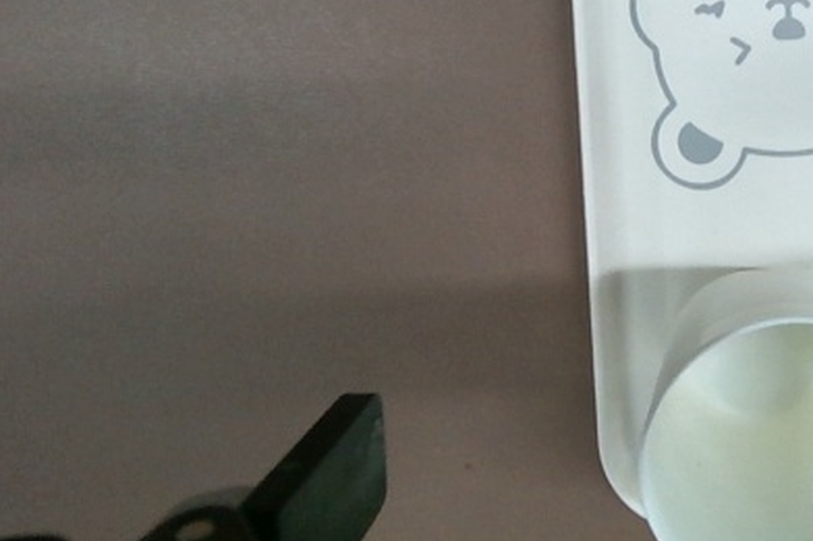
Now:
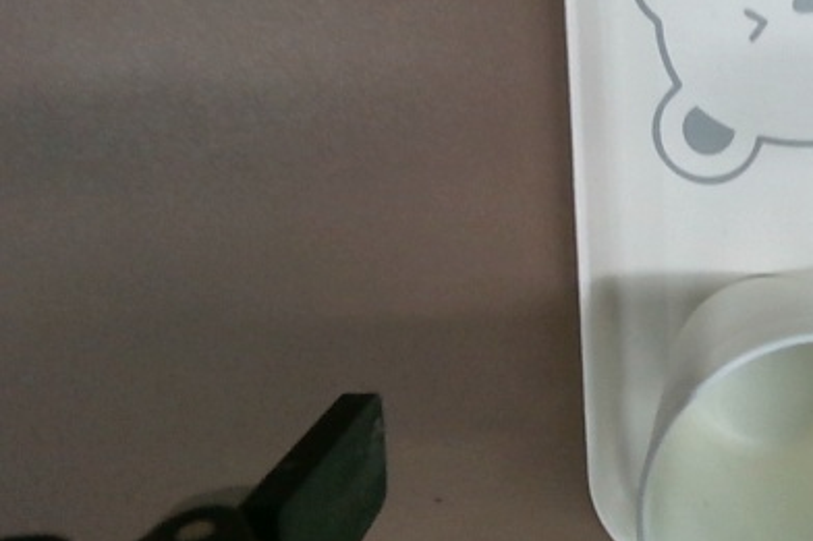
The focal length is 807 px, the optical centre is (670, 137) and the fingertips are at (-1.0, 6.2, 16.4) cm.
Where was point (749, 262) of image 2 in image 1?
[737, 256]
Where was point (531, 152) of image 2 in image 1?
[546, 162]
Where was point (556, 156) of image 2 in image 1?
[568, 166]
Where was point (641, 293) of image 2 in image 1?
[643, 284]
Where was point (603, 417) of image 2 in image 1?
[611, 393]
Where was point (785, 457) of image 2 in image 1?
[765, 423]
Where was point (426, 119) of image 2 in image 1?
[452, 134]
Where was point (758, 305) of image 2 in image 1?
[744, 294]
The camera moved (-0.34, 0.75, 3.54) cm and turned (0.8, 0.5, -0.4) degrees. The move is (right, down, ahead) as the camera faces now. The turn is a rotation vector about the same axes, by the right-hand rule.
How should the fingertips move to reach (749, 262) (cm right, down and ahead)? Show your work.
Same point in image 1: (737, 256)
Lens distortion: small
Corrected for the turn = (737, 256) rotated by (-0.8, -0.5, 0.4) degrees = (729, 268)
Shift in x = 729 - 749 = -20 px
Pixels from centre = 729 - 670 = 59 px
Depth = (focal length * move right - pixels from centre * move ahead) / shift = (807 * (-0.34) - 59 * 3.54) / (-20) = (-274.38 - 208.86) / (-20) = -483.24 / (-20) = 24.2 cm
Right of the camera = (x - centre x) * depth / focal length = (749 - 670) * 24.2 / 807 = 2.4 cm
Down from the camera = (y - centre y) * depth / focal length = (262 - 137) * 24.2 / 807 = 3.7 cm
Offset = (right, down, depth) - fingertips = (2.4, 3.7, 24.2) - (-1.0, 6.2, 16.4) = (3.4, -2.5, 7.8) cm
Would the fingertips close on that exact spot? no
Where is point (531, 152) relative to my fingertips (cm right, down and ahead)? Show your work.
Same point in image 1: (546, 162)
Lens distortion: small
Corrected for the turn = (546, 162) rotated by (-0.8, -0.5, 0.4) degrees = (539, 172)
Shift in y = 172 - 152 = 20 px
Pixels from centre = 172 - 137 = 35 px
Depth = (focal length * move down - pixels from centre * move ahead) / shift = (807 * 0.75 - 35 * 3.54) / 20 = (605.25 - 123.9) / 20 = 481.35 / 20 = 24.1 cm
Right of the camera = (x - centre x) * depth / focal length = (531 - 670) * 24.1 / 807 = -4.2 cm
Down from the camera = (y - centre y) * depth / focal length = (152 - 137) * 24.1 / 807 = 0.4 cm
Offset = (right, down, depth) - fingertips = (-4.2, 0.4, 24.1) - (-1.0, 6.2, 16.4) = (-3.2, -5.8, 7.7) cm
Would the fingertips close on that exact spot? no
